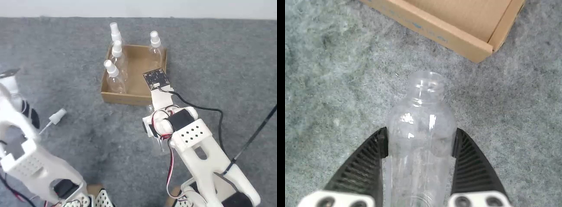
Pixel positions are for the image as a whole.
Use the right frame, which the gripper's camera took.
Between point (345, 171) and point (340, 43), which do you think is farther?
point (340, 43)

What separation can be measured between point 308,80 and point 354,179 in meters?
0.158

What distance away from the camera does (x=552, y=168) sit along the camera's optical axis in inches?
7.53

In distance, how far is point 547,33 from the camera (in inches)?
7.52

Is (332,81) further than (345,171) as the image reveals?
Yes

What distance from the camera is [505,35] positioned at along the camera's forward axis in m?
0.141

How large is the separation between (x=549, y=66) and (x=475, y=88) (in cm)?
7.5

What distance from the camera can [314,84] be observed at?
20.2 centimetres

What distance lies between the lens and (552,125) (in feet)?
0.625

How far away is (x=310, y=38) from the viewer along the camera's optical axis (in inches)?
7.95

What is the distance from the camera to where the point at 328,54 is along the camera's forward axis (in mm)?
201

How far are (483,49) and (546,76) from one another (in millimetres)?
93

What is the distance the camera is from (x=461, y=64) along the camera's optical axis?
0.194m

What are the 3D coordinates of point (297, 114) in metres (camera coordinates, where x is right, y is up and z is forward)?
(-0.135, -0.012, 0.204)

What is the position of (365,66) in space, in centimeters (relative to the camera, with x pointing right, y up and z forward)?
(-6.4, 3.8, 19.9)

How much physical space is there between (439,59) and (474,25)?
0.158ft
